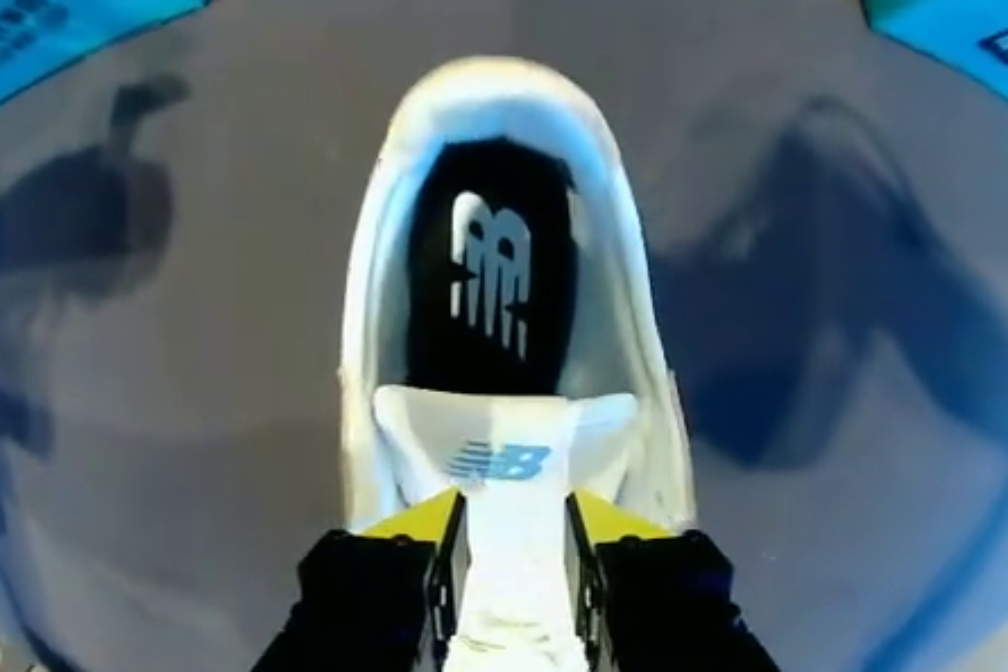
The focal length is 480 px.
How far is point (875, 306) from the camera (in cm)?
22.3
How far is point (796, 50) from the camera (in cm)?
20.6
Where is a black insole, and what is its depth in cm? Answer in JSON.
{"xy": [490, 247], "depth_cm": 16.9}
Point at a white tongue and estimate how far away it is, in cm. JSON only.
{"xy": [515, 451], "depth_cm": 11.1}
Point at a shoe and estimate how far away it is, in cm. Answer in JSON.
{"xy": [504, 369], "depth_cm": 17.7}
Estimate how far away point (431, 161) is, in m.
0.117
